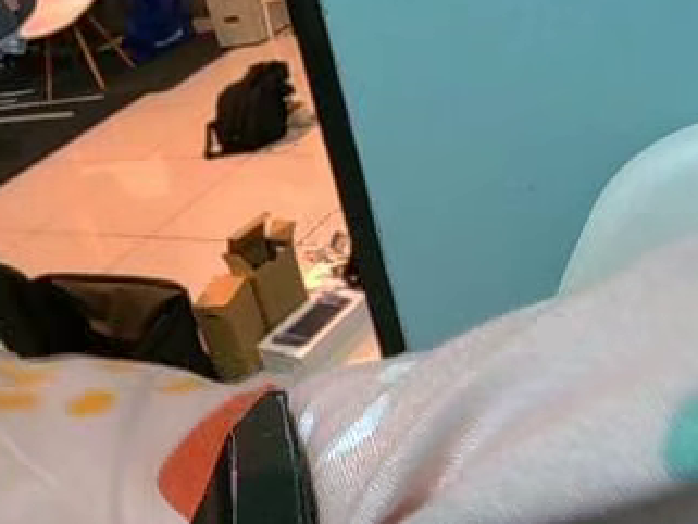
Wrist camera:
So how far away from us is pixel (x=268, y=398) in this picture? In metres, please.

Looks like 0.100 m.

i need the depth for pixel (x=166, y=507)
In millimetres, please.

Roughly 108 mm from the viewpoint.

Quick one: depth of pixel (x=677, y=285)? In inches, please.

It's 3.1 in away.

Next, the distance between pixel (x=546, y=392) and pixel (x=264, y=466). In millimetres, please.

Close to 28 mm.

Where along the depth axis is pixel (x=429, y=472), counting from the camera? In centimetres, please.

7.7 cm or so.

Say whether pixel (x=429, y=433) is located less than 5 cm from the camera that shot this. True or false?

False

